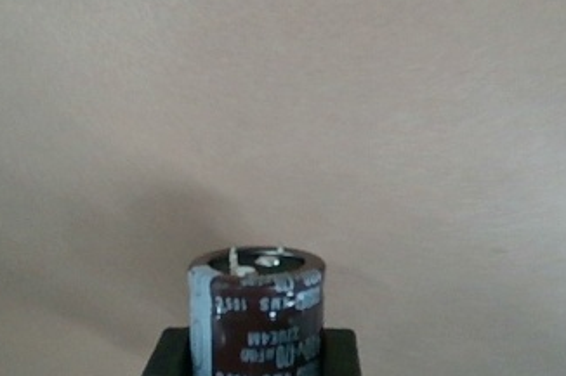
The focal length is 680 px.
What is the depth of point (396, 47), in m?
0.190
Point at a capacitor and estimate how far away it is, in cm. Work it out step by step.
Position in the image: (256, 302)
Endpoints: (193, 370), (320, 370)
Size in pixels = 320 - 193 = 127 px
Real size ≈ 2.6 cm
Depth = focal length * real size / size in pixels = 680 * 2.6 / 127 = 13.9 cm
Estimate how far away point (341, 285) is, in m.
0.195
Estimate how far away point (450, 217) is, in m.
0.196
